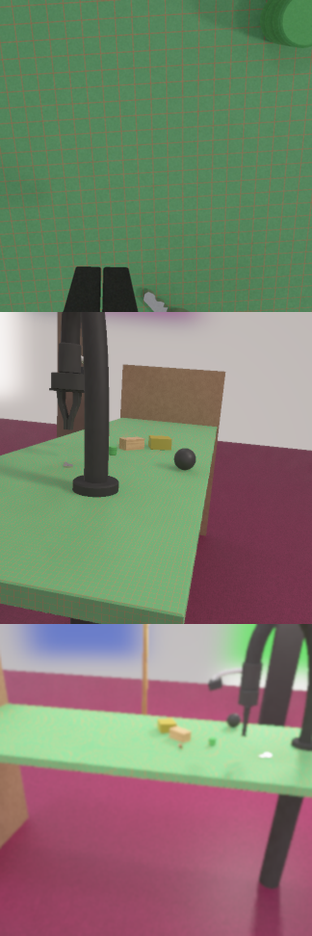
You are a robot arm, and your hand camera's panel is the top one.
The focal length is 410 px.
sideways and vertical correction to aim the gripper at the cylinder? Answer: Right 8.5 cm, up 9.7 cm.
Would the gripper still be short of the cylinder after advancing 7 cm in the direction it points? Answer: No.
